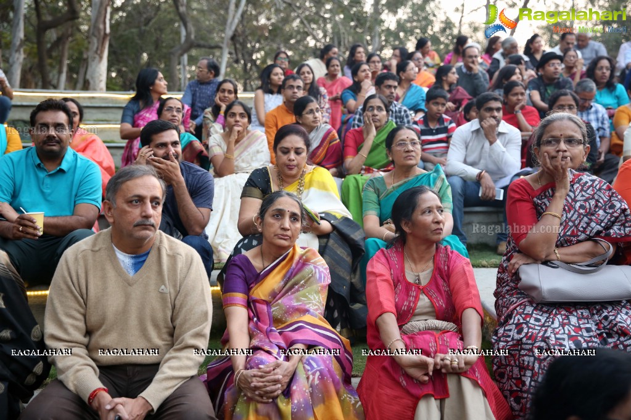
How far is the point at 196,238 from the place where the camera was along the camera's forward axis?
12.8 feet

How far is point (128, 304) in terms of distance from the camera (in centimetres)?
282

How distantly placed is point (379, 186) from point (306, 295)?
152cm

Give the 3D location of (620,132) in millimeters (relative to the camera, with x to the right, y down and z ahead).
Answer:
(3154, -808, 6383)

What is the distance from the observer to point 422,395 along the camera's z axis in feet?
9.27

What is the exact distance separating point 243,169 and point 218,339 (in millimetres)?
2452

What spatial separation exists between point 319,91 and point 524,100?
252 cm

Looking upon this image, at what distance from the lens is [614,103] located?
8016 millimetres

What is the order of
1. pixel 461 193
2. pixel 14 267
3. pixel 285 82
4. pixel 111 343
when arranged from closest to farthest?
pixel 111 343
pixel 14 267
pixel 461 193
pixel 285 82

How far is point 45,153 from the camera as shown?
399cm

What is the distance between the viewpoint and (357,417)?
117 inches

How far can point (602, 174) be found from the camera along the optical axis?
6438 millimetres

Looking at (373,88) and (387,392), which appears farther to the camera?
(373,88)

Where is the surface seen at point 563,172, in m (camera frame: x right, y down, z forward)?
(1.32, -0.20, 3.27)

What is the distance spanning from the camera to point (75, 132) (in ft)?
17.2

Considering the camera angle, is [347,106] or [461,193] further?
[347,106]

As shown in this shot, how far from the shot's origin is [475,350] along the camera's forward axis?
290 cm

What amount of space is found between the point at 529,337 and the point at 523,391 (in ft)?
0.86

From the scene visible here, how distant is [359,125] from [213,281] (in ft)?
8.56

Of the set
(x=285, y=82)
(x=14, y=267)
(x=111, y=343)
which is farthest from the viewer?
(x=285, y=82)

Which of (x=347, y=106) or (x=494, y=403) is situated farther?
(x=347, y=106)

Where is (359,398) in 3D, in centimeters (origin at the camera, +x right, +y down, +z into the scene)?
(22, 94, 308)

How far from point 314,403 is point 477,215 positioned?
3.33m
